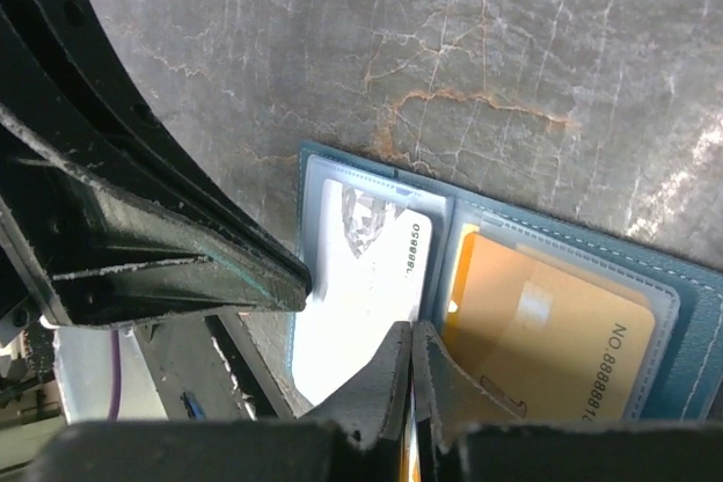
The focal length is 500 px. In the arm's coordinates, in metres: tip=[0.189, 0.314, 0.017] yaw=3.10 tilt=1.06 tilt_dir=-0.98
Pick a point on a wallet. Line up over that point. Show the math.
Wallet: pixel (588, 326)
Spot straight below the gripper: (433, 326)
Gap right in the image ≈ 0.053 m
Gap up in the image ≈ 0.008 m
Image right, in the arm's axes = (cos(yaw), sin(yaw)) = (cos(3.10), sin(3.10)) = (-0.999, 0.042)
Image up, in the arm's axes = (-sin(yaw), cos(yaw)) = (-0.042, -0.999)
Move = gap right * image right + gap up * image up = 0.053 * (-0.999, 0.042) + 0.008 * (-0.042, -0.999) = (-0.053, -0.006) m
Goal = tip + move = (0.189, 0.314) + (-0.053, -0.006) = (0.136, 0.308) m
Length of the move = sqrt((-0.053)^2 + (-0.006)^2) = 0.053 m
Lined up to begin with (within 0.02 m)? 0.053 >= 0.02, so no
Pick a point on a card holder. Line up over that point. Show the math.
Card holder: pixel (700, 308)
Spot straight below the gripper: (433, 326)
Gap right in the image ≈ 0.075 m
Gap up in the image ≈ 0.015 m
Image right, in the arm's axes = (cos(yaw), sin(yaw)) = (cos(3.10), sin(3.10)) = (-0.999, 0.042)
Image up, in the arm's axes = (-sin(yaw), cos(yaw)) = (-0.042, -0.999)
Move = gap right * image right + gap up * image up = 0.075 * (-0.999, 0.042) + 0.015 * (-0.042, -0.999) = (-0.076, -0.012) m
Goal = tip + move = (0.189, 0.314) + (-0.076, -0.012) = (0.113, 0.302) m
Length of the move = sqrt((-0.076)^2 + (-0.012)^2) = 0.077 m
Lined up to begin with (within 0.02 m)? 0.077 >= 0.02, so no
